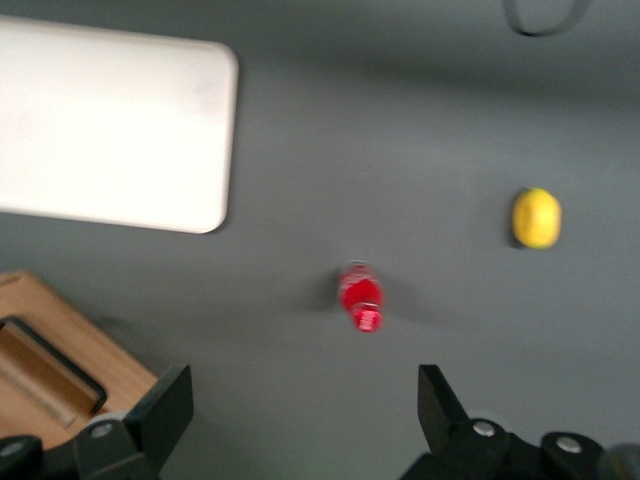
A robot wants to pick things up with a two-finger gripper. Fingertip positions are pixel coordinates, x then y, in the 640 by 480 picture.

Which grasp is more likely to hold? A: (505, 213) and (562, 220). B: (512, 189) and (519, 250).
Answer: A

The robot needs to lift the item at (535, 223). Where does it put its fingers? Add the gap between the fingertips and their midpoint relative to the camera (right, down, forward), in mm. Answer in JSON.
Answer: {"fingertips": [[508, 205], [559, 231]], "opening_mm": 86, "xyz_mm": [303, -31, 554]}

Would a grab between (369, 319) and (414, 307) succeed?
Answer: No

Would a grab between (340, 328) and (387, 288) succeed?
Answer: Yes

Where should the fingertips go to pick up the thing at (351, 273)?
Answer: [[340, 311], [385, 299]]

